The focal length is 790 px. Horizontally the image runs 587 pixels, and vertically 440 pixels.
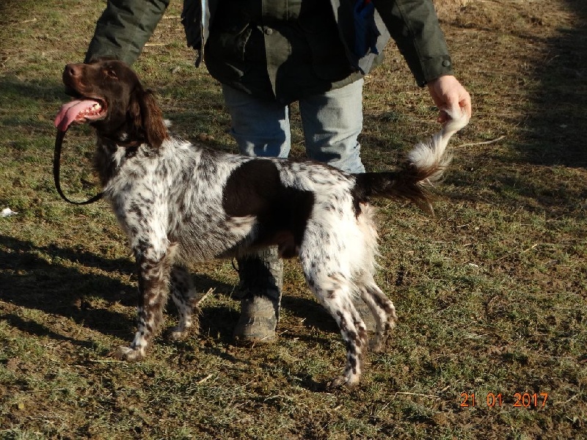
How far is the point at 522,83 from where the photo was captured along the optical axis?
358 inches

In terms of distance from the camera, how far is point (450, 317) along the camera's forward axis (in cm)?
455

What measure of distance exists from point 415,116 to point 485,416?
473cm

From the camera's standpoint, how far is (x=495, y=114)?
26.6ft

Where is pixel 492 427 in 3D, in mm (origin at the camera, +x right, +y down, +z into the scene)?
(903, 943, 3574)

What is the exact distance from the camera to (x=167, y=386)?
12.4ft

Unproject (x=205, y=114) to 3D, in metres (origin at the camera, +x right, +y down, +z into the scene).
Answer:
(-0.85, -1.02, 7.68)

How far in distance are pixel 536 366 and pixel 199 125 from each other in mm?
4231

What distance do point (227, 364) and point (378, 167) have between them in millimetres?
3061

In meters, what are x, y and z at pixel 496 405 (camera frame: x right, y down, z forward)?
(0.96, 0.88, 3.74)

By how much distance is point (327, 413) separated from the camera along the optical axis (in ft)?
12.0

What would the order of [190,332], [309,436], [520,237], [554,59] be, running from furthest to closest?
[554,59], [520,237], [190,332], [309,436]

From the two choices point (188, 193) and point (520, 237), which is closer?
point (188, 193)

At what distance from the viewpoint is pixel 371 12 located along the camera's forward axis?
3713 millimetres

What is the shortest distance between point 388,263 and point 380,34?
1863mm

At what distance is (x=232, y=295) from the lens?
480 cm

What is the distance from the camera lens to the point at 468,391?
384 cm

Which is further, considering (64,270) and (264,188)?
(64,270)

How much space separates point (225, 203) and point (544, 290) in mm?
2165

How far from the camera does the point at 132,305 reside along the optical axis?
459 centimetres

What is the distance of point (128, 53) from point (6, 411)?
1768 millimetres

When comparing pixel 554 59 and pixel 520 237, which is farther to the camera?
pixel 554 59

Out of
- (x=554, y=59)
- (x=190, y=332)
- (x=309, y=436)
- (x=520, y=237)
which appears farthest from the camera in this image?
(x=554, y=59)
